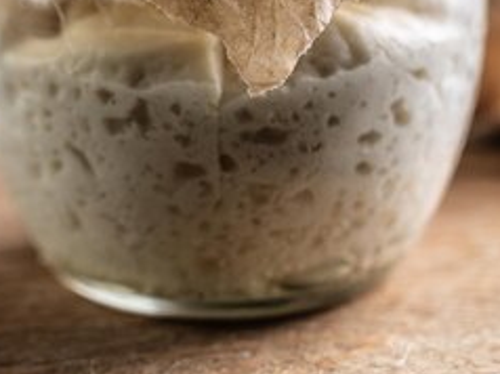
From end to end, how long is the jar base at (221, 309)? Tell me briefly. The object referred to as the jar base at (221, 309) is roughly 5.6 cm long.
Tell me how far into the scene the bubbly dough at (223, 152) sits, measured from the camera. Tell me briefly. The depth of the bubbly dough at (223, 152) is 47.9 cm.
